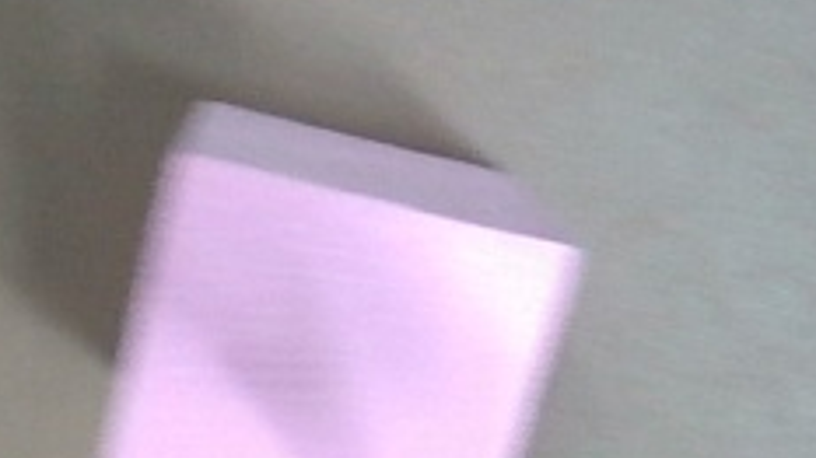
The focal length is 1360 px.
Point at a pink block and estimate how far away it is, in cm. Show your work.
Pixel: (351, 305)
Edges: (136, 308), (538, 404)
Apparent span = sqrt((538 - 136)**2 + (404 - 308)**2) = 413 px
Actual span ~ 6.1 cm
Depth = focal length * actual span / apparent span = 1360 * 6.1 / 413 = 20.1 cm
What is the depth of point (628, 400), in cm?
26.3
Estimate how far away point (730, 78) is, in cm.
24.9
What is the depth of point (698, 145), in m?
0.252
